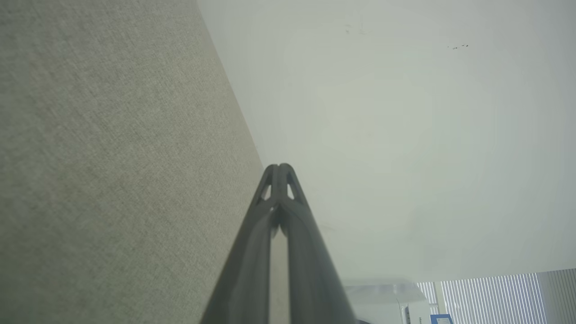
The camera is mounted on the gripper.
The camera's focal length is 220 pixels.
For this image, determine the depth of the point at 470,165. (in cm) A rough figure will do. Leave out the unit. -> 69
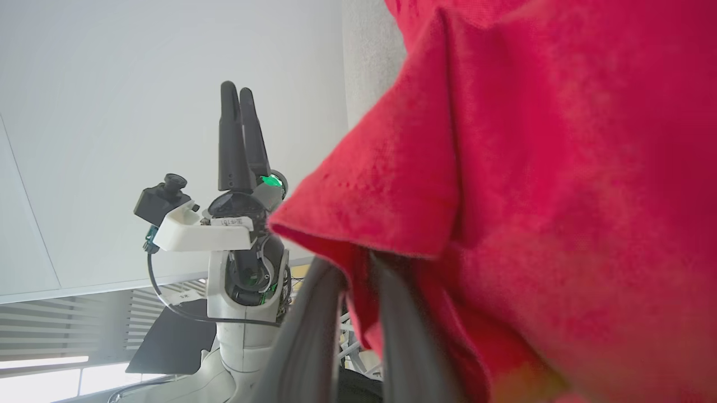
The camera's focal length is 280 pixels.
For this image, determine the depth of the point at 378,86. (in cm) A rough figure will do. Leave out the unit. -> 26
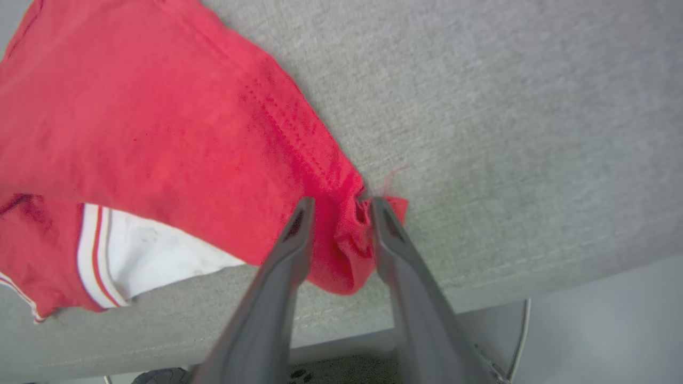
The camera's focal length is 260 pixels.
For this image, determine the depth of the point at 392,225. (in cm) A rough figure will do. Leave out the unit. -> 9
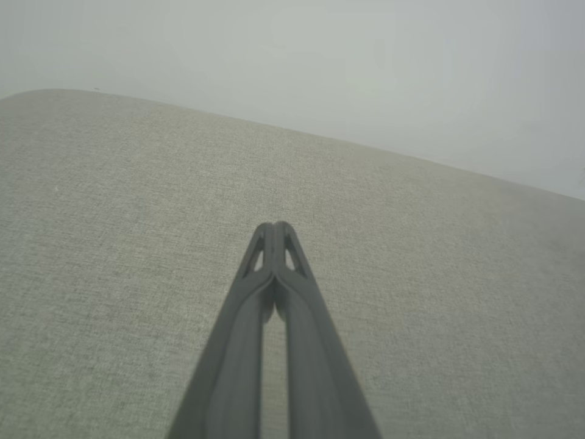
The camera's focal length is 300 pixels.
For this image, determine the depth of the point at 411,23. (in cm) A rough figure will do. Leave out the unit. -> 51
